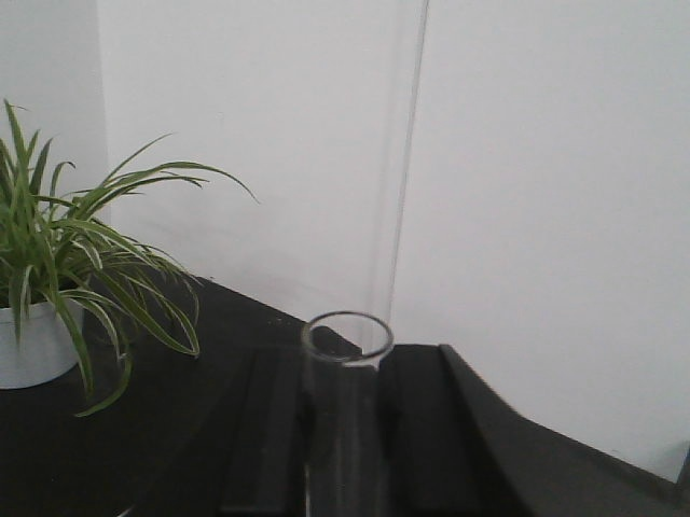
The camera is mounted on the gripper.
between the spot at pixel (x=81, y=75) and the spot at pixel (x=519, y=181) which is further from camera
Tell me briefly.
Looks like the spot at pixel (x=81, y=75).

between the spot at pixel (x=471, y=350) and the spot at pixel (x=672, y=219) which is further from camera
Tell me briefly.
Looks like the spot at pixel (x=471, y=350).

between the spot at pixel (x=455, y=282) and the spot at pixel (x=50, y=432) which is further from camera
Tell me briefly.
Looks like the spot at pixel (x=455, y=282).

